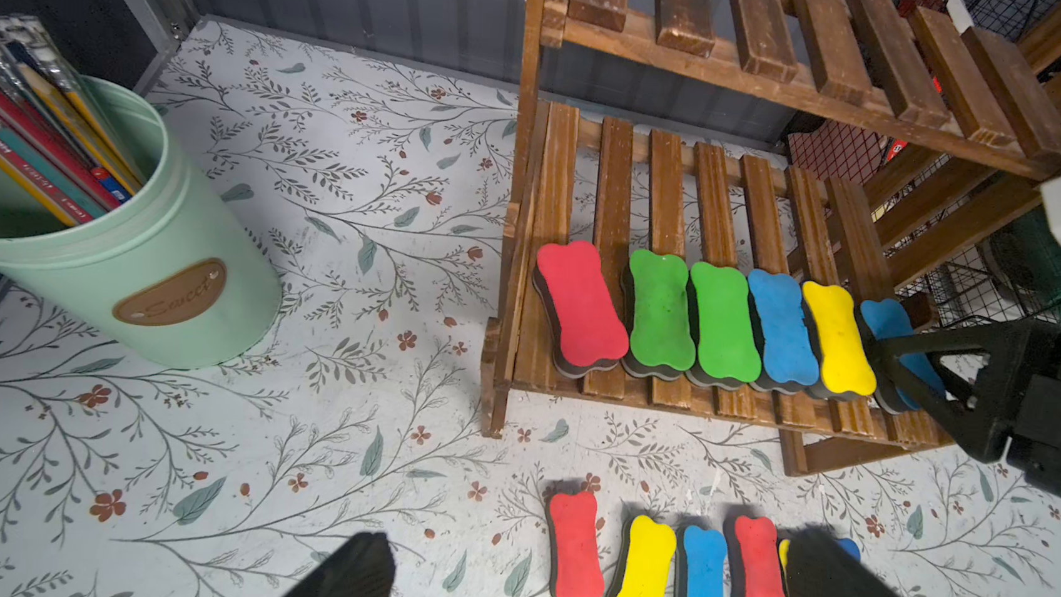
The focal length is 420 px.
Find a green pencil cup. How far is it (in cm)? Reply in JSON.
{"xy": [159, 273], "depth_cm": 24.2}
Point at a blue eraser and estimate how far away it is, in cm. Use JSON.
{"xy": [705, 549], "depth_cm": 33.6}
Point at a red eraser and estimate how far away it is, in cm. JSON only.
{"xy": [577, 583], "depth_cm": 30.4}
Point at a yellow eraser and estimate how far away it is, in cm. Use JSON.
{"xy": [652, 539], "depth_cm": 33.0}
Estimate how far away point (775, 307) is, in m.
0.259
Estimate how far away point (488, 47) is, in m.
0.531
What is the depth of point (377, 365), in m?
0.355
